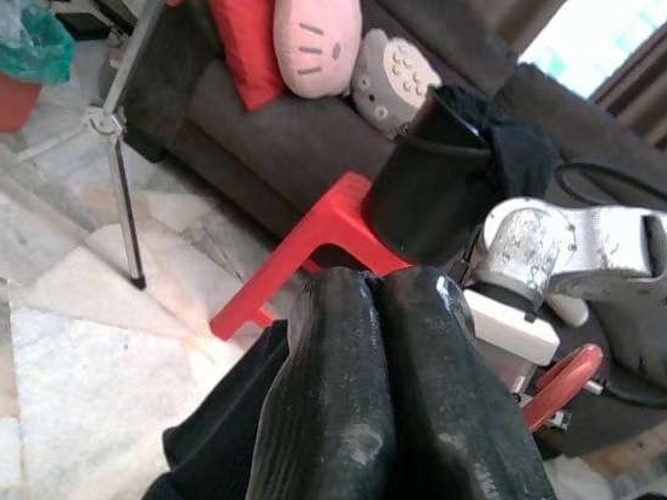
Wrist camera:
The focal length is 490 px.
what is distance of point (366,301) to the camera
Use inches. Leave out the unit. 3
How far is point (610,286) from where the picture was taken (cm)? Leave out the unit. 31
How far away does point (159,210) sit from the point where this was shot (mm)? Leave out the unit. 1292
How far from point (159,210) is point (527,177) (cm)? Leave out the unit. 93
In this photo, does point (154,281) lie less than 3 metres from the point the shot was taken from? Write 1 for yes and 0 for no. 1
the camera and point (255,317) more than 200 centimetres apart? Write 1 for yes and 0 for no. 0
